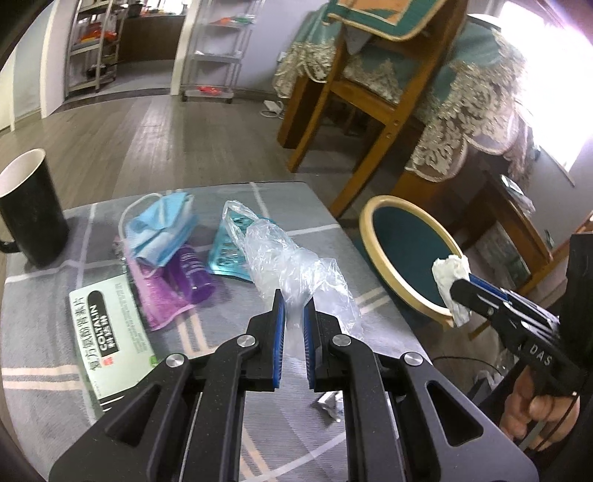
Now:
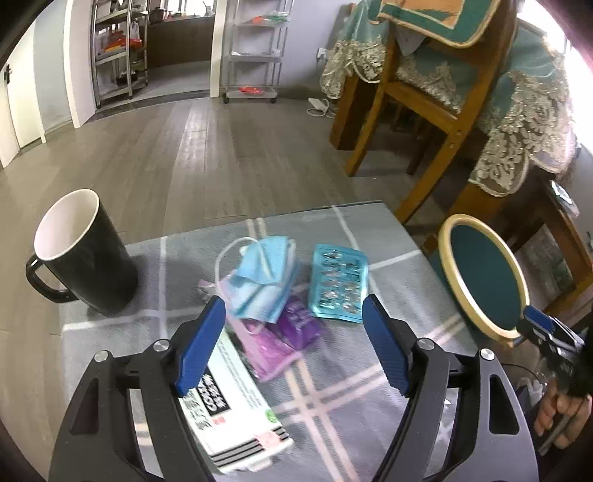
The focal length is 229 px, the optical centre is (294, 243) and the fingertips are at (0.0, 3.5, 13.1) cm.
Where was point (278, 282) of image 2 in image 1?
[169, 228]
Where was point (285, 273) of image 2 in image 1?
[179, 221]
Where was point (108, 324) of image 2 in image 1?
[38, 276]
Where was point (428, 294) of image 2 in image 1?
[344, 265]
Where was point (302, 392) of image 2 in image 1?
[193, 347]
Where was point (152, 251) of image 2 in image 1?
[84, 214]
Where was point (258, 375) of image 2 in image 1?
[151, 324]
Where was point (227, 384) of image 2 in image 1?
[119, 326]
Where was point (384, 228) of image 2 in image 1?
[303, 205]
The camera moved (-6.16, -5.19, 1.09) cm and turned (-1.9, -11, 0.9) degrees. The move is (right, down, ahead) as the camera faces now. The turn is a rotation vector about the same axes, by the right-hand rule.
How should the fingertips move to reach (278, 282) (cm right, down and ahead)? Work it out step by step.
Match in image 1: (169, 228)
Lens distortion: large, but it mostly cancels out here
Without the rotation = (169, 228) rotated by (1.9, 11, -0.9) degrees = (221, 223)
Shift in y = 223 - 282 = -59 px
Pixels from centre = 223 - 243 = -20 px
Depth = (focal length * move down - pixels from centre * move ahead) / shift = (229 * (-5.19) - (-20) * 1.09) / (-59) = (-1188.51 - (-21.8)) / (-59) = -1166.71 / (-59) = 19.8 cm
Right of the camera = (x - centre x) * depth / focal length = (278 - 294) * 19.8 / 229 = -1.4 cm
Down from the camera = (y - centre y) * depth / focal length = (282 - 243) * 19.8 / 229 = 3.4 cm
From the fingertips = (right, down, depth) - fingertips = (-1.4, 3.4, 19.8) - (0.0, 3.5, 13.1) = (-1.4, -0.1, 6.7) cm
Would the fingertips close on that exact spot? no
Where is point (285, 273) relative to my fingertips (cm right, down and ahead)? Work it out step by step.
Match in image 1: (179, 221)
Lens distortion: too large to triangulate
Estimated depth: about 20.2 cm
Right of the camera = (x - centre x) * depth / focal length = (285 - 294) * 20.2 / 229 = -0.8 cm
Down from the camera = (y - centre y) * depth / focal length = (273 - 243) * 20.2 / 229 = 2.6 cm
From the fingertips = (right, down, depth) - fingertips = (-0.8, 2.6, 20.2) - (0.0, 3.5, 13.1) = (-0.8, -0.9, 7.1) cm
Would the fingertips close on that exact spot? no
